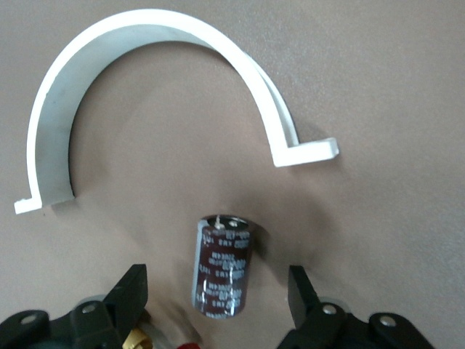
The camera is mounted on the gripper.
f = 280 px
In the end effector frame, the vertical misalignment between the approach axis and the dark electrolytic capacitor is 2 centimeters up.
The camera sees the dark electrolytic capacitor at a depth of 14 centimeters.
